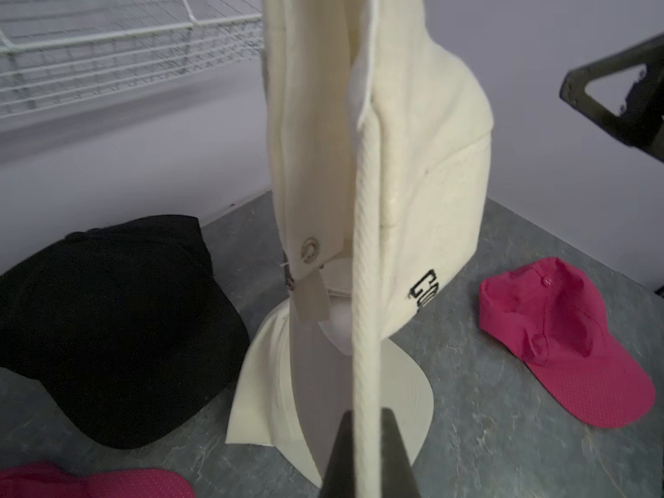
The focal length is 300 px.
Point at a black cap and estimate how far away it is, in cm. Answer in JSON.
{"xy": [103, 328], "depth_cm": 28.7}
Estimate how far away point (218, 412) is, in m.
0.339
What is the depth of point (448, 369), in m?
0.410
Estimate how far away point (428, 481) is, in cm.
32.7
